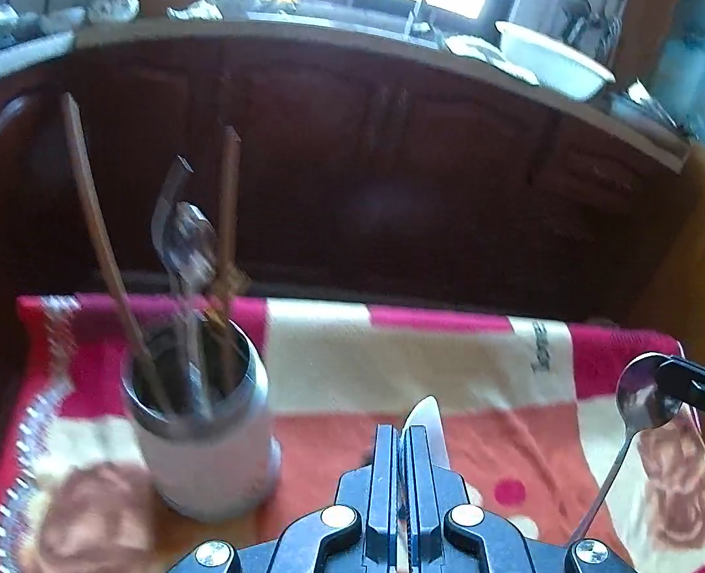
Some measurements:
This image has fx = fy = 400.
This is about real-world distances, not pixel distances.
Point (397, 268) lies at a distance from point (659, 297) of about 84 centimeters.
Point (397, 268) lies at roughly 116 centimeters from the camera.
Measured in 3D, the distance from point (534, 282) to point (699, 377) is 113 centimeters.
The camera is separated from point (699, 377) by 14 centimeters.
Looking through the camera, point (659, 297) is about 99 centimeters away.
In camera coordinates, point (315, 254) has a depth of 112 centimeters.
